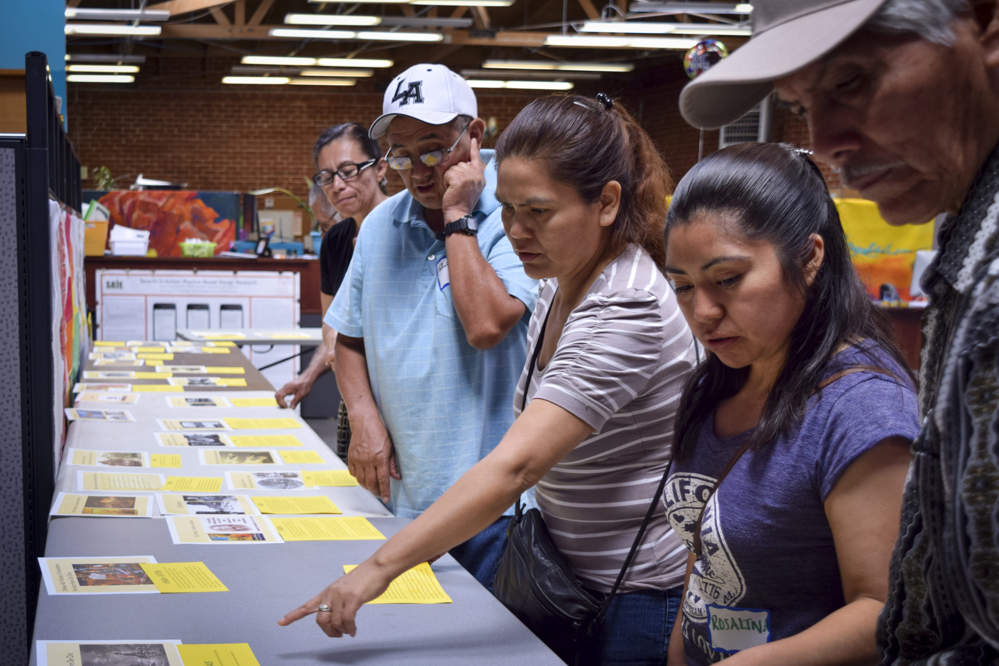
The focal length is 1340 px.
**In this picture, how far from the camera is the printed card with photo seen at x=97, y=575? Measure in metres. Number only.**
2.13

**i need the depth for the spot at x=675, y=366
Measure in metres. Number only.**
2.03

**How much distance lies between the name tag on blue shirt seen at x=736, y=627 and the yellow paper handout seen at x=327, y=529, point to point? Measure in metres. Number only.**
0.85

**Is it the yellow paper handout seen at x=327, y=529 or the name tag on blue shirt seen at x=736, y=627 that's closer to the camera?**
name tag on blue shirt

**For this image, is the camera closer to the spot at x=814, y=23 or not, when compared with the white baseball cap seen at x=425, y=98? Yes or no?**
yes

**Camera distance of the spot at x=19, y=269? Measure in metres. Number only.**
2.45

